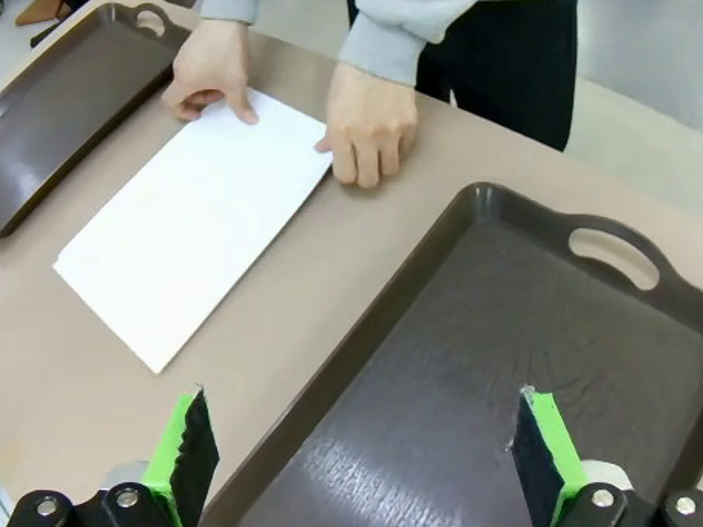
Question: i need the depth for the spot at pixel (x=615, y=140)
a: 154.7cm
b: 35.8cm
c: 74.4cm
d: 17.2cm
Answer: a

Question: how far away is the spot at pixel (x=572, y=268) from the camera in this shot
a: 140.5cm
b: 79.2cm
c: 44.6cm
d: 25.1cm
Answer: c

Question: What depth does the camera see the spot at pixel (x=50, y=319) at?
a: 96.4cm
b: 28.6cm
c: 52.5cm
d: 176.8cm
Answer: c

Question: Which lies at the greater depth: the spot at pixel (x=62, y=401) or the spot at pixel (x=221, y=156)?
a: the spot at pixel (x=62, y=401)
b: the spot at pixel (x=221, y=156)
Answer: b

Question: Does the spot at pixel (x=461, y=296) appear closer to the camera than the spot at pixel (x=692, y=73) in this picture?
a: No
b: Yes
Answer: b

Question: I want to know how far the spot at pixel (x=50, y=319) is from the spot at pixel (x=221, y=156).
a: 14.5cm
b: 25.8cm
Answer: b

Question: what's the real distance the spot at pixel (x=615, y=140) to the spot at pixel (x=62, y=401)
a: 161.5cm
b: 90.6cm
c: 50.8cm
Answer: a

